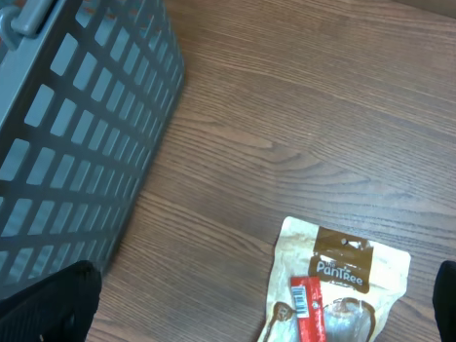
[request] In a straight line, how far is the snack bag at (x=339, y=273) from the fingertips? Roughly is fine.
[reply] That's about 12 inches.
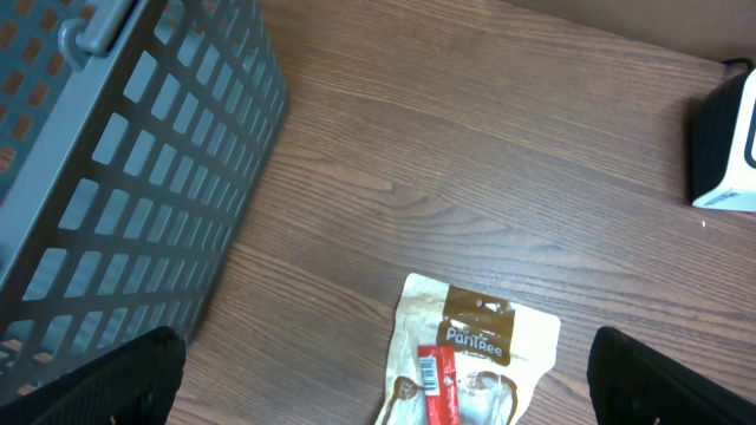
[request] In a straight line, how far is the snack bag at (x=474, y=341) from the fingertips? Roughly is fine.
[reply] That's about 12 inches.
